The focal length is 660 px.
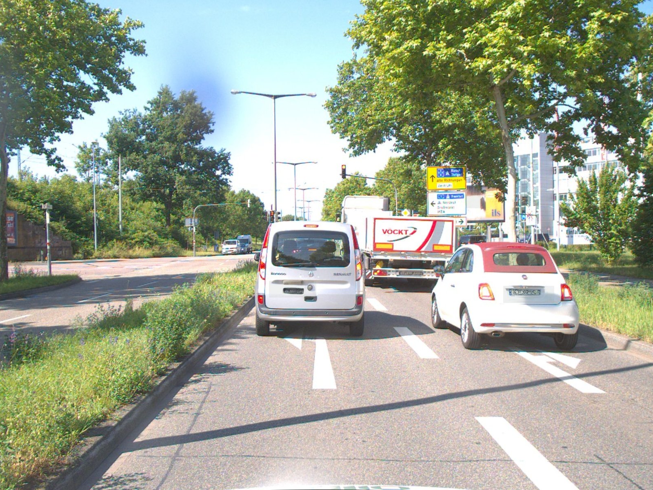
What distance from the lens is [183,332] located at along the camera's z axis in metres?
7.38

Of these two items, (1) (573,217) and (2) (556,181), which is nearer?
(1) (573,217)

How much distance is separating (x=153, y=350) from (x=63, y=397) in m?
1.36

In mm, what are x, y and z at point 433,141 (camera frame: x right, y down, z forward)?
(6100, -5631, 37591)

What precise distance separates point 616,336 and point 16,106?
18.4m

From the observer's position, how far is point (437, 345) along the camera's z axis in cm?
971

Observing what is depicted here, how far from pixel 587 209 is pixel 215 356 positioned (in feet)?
92.1

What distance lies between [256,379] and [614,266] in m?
26.7

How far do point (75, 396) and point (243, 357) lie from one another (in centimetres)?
348

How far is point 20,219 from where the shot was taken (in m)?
56.1

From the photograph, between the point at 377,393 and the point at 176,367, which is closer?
the point at 377,393

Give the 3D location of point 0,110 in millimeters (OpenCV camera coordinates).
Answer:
(-11657, -4573, 23473)

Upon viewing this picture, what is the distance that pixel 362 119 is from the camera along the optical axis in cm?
3388

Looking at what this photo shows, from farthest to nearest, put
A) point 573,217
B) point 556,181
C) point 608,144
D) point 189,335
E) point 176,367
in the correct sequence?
point 556,181 → point 573,217 → point 608,144 → point 189,335 → point 176,367

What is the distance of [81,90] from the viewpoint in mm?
24226

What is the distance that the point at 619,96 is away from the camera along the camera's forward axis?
2091 centimetres

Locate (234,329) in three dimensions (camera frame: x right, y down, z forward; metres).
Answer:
(-1.57, 1.38, 11.27)

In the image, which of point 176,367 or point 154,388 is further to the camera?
point 176,367

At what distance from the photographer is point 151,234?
67838 millimetres

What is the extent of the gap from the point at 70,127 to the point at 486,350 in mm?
23372

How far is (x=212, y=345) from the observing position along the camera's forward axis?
30.2 ft

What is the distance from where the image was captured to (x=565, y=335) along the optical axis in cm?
924

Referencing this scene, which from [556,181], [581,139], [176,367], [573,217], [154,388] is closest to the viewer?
[154,388]
